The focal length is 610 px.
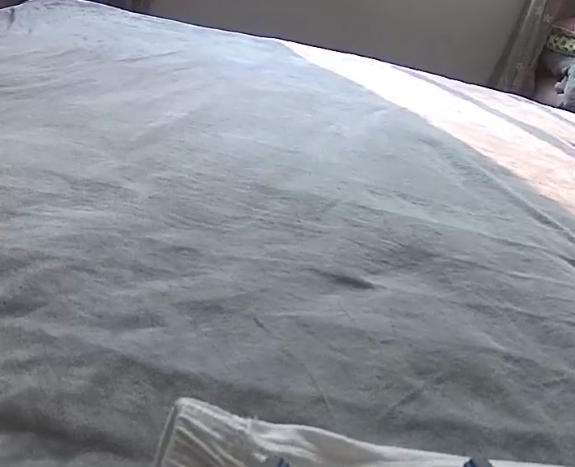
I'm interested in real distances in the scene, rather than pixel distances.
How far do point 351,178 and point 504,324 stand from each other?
0.744 feet

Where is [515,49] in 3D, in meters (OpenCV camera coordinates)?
(0.898, -0.782, 2.287)

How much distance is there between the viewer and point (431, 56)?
2479 millimetres

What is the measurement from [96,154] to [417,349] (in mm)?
306

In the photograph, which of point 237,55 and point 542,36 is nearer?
point 237,55

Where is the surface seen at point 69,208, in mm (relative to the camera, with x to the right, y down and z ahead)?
(-136, -18, 363)

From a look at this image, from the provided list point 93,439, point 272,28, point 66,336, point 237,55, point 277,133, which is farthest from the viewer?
point 272,28

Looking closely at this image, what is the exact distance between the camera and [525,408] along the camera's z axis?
0.835 ft

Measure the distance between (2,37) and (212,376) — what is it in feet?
3.333

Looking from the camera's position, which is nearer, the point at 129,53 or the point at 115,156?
the point at 115,156

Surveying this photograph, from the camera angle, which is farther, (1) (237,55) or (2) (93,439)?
(1) (237,55)

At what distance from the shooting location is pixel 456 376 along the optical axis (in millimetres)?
268

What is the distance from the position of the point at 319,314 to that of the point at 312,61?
40.27 inches

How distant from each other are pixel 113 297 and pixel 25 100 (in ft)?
1.367

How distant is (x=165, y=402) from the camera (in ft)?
0.725

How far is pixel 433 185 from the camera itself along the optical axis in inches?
22.22

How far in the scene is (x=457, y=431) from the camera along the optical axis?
0.759 feet

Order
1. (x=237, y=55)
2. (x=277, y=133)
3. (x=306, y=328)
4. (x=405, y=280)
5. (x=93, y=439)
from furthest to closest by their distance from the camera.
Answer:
(x=237, y=55) > (x=277, y=133) > (x=405, y=280) > (x=306, y=328) > (x=93, y=439)

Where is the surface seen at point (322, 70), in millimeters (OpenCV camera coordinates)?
(61, -317, 1148)

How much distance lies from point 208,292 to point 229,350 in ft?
0.169

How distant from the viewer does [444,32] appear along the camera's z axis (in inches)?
96.10

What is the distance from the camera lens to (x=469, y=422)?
0.239m

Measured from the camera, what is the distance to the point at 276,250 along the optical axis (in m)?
0.364
